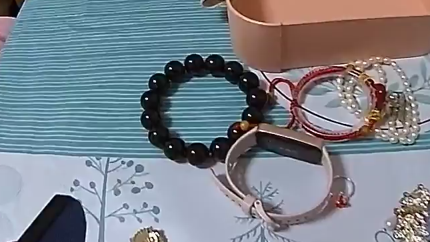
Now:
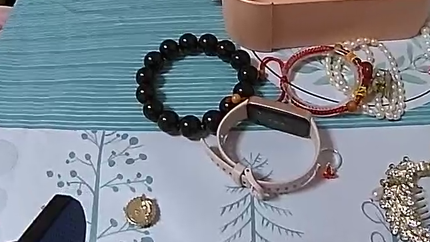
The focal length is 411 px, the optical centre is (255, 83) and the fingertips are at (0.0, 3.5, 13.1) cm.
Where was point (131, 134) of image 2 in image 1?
[137, 161]
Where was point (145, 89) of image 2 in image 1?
[150, 114]
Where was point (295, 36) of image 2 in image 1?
[305, 55]
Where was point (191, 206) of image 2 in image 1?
[200, 237]
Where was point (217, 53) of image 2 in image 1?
[224, 75]
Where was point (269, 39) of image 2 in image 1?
[278, 58]
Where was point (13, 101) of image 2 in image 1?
[16, 125]
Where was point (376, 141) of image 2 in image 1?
[390, 167]
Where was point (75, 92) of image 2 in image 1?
[78, 116]
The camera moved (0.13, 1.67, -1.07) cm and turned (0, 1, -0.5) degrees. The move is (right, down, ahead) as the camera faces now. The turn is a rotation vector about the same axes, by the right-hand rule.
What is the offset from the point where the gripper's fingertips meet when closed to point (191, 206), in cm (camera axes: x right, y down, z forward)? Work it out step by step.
In image 1: (200, 237)
Lens distortion: too large to triangulate
Depth by eye ≈ 24.4 cm
Right of the camera ≈ -3.9 cm
Down from the camera ≈ 7.6 cm
Offset = (right, down, depth) − fingertips = (-3.9, 7.6, 24.4) − (0.0, 3.5, 13.1) = (-3.9, 4.1, 11.3) cm
If I closed now, would that point be between the fingertips? no
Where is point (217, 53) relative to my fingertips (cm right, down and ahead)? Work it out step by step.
In image 1: (224, 75)
Lens distortion: small
With the camera's turn undone = (224, 75) rotated by (0, -1, 0.5) degrees = (217, 75)
Disparity in y = 75 − 53 = 22 px
Pixels from centre = 75 − 83 = -8 px
Depth = (focal length × move down − pixels from centre × move ahead) ÷ disparity = (411 × 1.67 − (-8) × (-1.07)) ÷ 22 = (686.37 − 8.56) ÷ 22 = 677.81 ÷ 22 = 30.8 cm
Right of the camera = (x − centre x) × depth ÷ focal length = (217 − 255) × 30.8 ÷ 411 = -2.8 cm
Down from the camera = (y − centre y) × depth ÷ focal length = (53 − 83) × 30.8 ÷ 411 = -2.2 cm
Offset = (right, down, depth) − fingertips = (-2.8, -2.2, 30.8) − (0.0, 3.5, 13.1) = (-2.8, -5.7, 17.7) cm
If I closed now, would that point be between the fingertips? no
